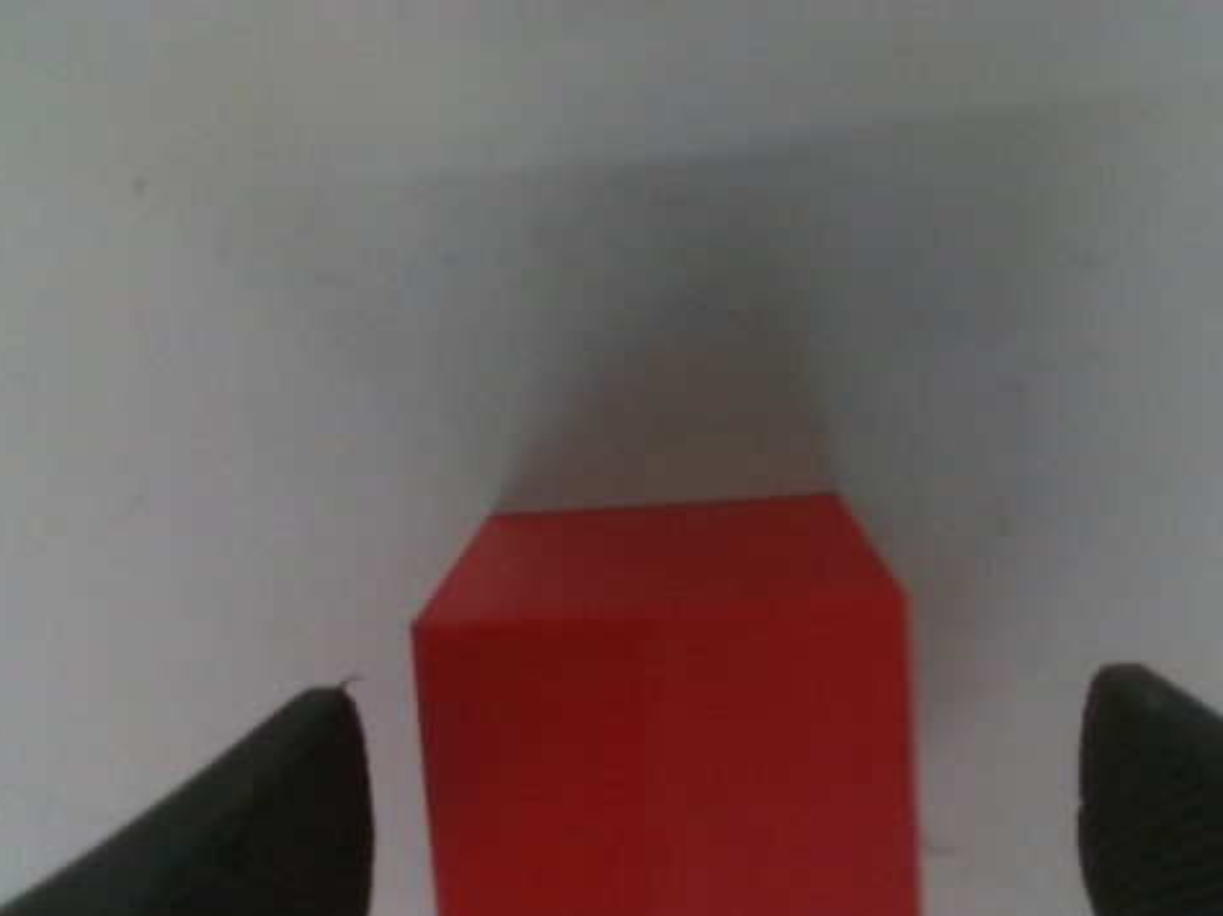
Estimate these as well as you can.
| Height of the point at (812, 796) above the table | 0.05 metres |
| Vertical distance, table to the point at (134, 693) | 0.00 metres |
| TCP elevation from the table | 0.06 metres |
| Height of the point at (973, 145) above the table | 0.00 metres |
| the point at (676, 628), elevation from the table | 0.05 metres |
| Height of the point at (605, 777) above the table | 0.05 metres |
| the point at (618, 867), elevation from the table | 0.05 metres |
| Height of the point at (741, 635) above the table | 0.05 metres |
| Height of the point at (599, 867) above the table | 0.05 metres |
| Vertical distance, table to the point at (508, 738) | 0.05 metres |
